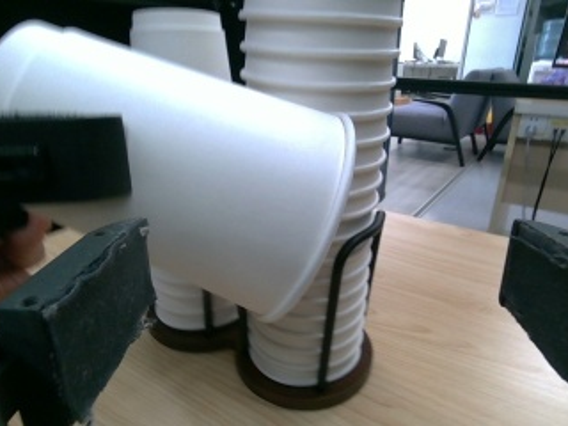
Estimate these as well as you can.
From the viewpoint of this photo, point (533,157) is 139 cm away.
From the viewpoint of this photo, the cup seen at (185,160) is 12 cm away.
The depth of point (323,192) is 12 cm.
